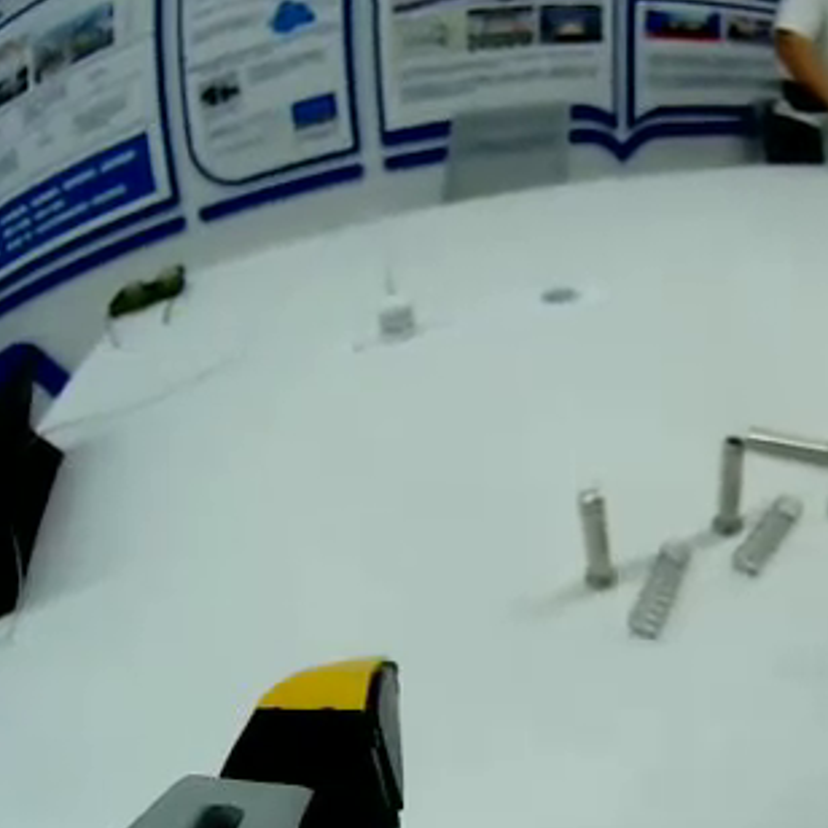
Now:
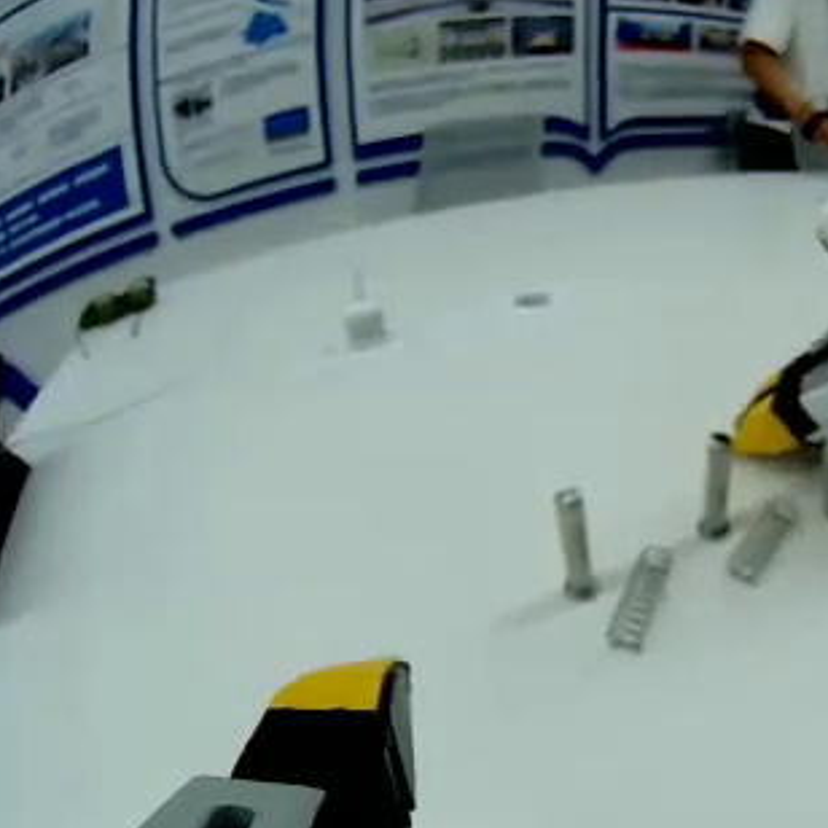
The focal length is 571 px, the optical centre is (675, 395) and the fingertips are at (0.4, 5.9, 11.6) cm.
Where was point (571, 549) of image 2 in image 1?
[592, 542]
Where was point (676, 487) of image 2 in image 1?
[692, 484]
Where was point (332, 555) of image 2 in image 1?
[359, 546]
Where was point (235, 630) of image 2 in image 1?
[261, 618]
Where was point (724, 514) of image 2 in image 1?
[737, 512]
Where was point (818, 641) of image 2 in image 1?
[822, 634]
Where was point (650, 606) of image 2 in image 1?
[669, 598]
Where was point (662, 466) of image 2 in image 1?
[681, 463]
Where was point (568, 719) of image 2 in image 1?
[586, 701]
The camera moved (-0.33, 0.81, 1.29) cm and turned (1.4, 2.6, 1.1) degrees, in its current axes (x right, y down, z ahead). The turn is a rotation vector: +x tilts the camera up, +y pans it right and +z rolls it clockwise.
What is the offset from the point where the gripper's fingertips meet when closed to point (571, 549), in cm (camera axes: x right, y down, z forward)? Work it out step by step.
In image 1: (592, 542)
Lens distortion: too large to triangulate
Depth by eye ≈ 23.3 cm
Right of the camera ≈ -4.4 cm
Down from the camera ≈ 6.5 cm
Offset = (right, down, depth) - fingertips = (-4.4, 6.5, 23.3) - (0.4, 5.9, 11.6) = (-4.8, 0.6, 11.7) cm
Between the fingers? no
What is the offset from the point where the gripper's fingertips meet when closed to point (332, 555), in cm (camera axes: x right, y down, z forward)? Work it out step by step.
In image 1: (359, 546)
Lens distortion: too large to triangulate
Depth by eye ≈ 25.9 cm
Right of the camera ≈ -18.5 cm
Down from the camera ≈ 8.6 cm
Offset = (right, down, depth) - fingertips = (-18.5, 8.6, 25.9) - (0.4, 5.9, 11.6) = (-18.9, 2.7, 14.3) cm
Between the fingers? no
